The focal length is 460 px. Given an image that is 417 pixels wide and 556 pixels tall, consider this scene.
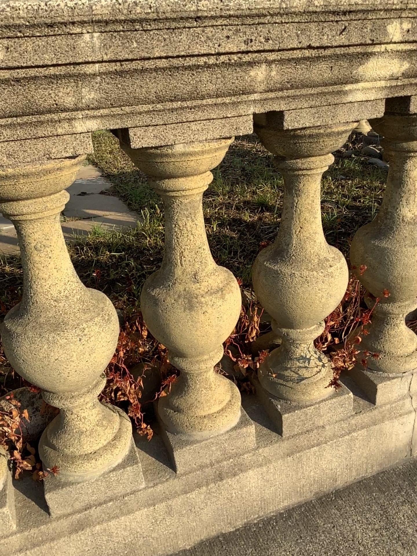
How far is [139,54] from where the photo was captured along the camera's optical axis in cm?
58

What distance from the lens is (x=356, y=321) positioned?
1152 millimetres

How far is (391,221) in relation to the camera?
1001mm

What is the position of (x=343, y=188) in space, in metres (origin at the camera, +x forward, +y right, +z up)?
(2.35, 0.69, 0.42)

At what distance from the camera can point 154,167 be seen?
763 millimetres

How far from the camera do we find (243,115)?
723mm

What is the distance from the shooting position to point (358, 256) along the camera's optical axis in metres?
1.06

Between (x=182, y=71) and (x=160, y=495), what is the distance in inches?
32.1

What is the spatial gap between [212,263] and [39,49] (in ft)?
1.66

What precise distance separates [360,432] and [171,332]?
0.57 metres

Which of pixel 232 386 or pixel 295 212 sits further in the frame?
pixel 232 386

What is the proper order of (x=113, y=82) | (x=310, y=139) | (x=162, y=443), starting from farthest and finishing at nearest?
1. (x=162, y=443)
2. (x=310, y=139)
3. (x=113, y=82)

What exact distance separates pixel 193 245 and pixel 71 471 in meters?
0.50

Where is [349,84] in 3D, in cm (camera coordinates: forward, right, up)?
(74, 23, 30)

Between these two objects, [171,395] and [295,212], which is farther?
[171,395]

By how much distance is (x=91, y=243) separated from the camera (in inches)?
75.5

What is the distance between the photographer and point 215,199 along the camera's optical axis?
7.46ft

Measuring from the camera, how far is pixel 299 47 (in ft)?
2.14

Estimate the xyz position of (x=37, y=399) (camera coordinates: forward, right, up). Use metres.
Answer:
(1.01, -0.38, -0.28)

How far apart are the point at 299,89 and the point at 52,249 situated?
1.55 ft

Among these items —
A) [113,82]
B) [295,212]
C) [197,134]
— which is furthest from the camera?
[295,212]

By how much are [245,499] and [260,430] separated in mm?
164

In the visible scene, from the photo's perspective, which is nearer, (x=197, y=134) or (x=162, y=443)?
(x=197, y=134)
